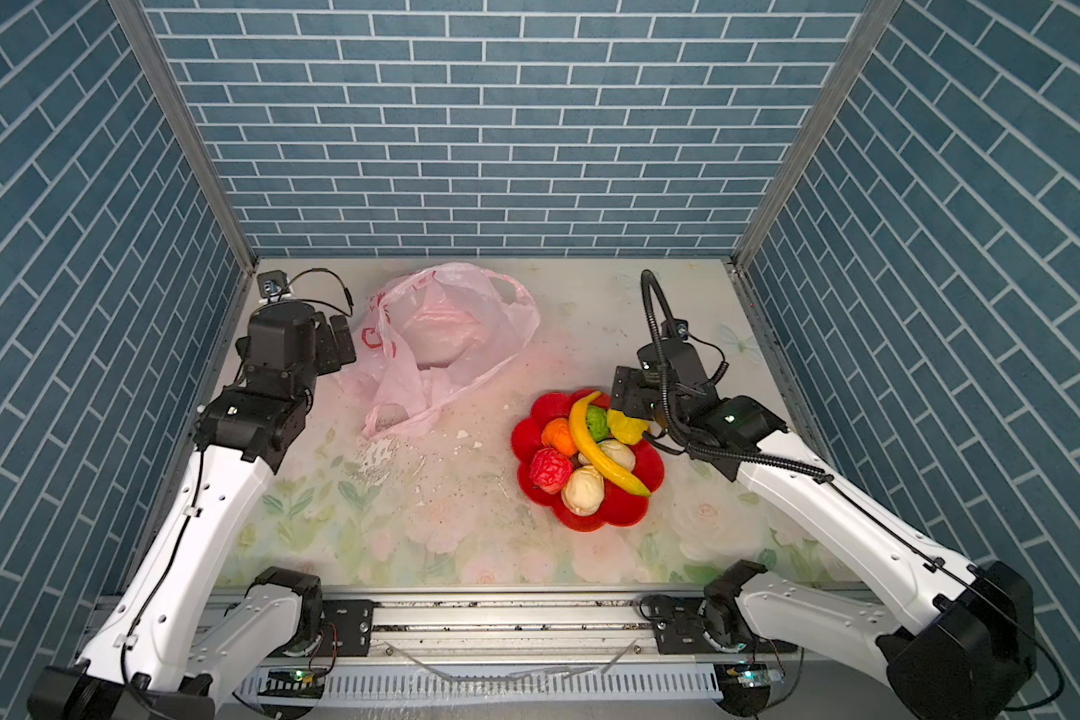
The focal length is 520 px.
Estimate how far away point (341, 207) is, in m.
1.166
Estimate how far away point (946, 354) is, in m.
0.729
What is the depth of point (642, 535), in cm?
84.2
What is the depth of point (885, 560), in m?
0.436
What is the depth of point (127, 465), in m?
0.838
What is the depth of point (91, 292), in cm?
76.3
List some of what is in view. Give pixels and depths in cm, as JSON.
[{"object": "red fake strawberry", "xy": [549, 468], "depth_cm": 83.3}]
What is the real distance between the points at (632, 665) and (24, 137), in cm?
105.8
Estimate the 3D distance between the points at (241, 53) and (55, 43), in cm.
26.9
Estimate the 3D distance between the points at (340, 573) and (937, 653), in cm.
70.9
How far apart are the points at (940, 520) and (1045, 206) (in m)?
0.444
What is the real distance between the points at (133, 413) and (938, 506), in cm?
123.9
